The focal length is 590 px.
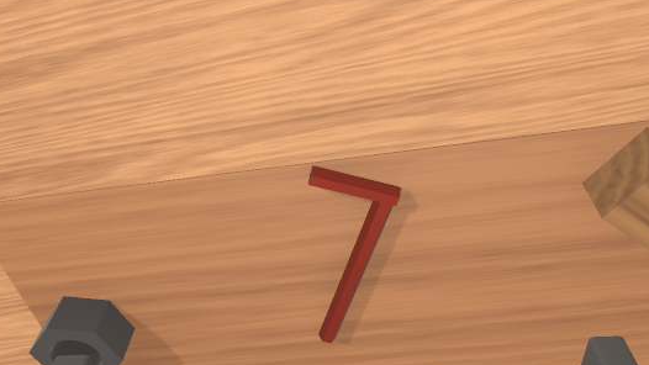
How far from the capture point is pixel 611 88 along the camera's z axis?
0.183 meters

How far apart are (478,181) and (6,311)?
0.660ft

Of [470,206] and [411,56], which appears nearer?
[411,56]

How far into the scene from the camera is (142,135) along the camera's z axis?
0.200 meters

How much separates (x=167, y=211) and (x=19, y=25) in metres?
0.078

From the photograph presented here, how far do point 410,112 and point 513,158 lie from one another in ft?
0.133

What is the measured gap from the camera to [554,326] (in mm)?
248

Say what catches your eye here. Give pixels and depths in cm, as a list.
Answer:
- nut (85, 327): 23.4 cm
- hex key (364, 241): 21.4 cm

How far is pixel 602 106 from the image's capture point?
0.614 ft

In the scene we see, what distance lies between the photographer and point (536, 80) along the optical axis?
0.183 meters

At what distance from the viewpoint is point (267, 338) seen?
0.845ft

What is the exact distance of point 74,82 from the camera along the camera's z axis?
18.9cm

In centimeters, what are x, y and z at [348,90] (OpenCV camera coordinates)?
(0.8, -2.9, 18.7)

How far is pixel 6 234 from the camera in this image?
0.227 metres

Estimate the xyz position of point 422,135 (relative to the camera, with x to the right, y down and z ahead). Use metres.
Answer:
(0.033, -0.016, 0.196)

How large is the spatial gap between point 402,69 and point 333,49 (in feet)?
0.074
